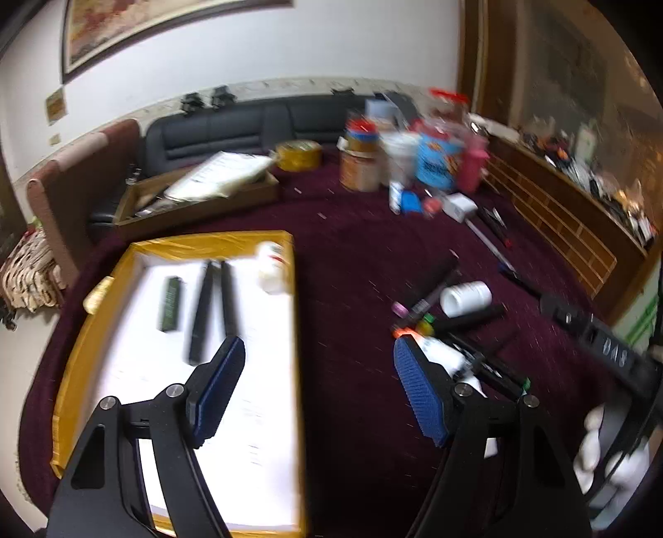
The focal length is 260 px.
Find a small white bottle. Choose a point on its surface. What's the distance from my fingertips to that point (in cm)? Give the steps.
Where the fingertips would meet: at (318, 339), depth ≈ 13.1 cm
Small white bottle: at (269, 267), depth ≈ 27.8 cm
Ahead = object depth − fingertip depth = 27.8 − 13.1 = 14.7 cm
Right of the fingertips ≈ -5.3 cm
Down from the fingertips ≈ -4.0 cm
Straight-line distance = √(ahead² + right² + down²) = √(14.7² + (-5.3)² + (-4.0)²) = 16.1 cm
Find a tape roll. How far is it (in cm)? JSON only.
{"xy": [298, 155], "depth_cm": 55.0}
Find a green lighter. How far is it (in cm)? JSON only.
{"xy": [170, 302], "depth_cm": 25.7}
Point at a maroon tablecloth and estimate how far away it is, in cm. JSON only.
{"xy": [365, 248], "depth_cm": 35.6}
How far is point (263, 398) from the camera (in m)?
0.199
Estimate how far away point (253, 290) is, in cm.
28.9
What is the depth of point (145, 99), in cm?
116.8
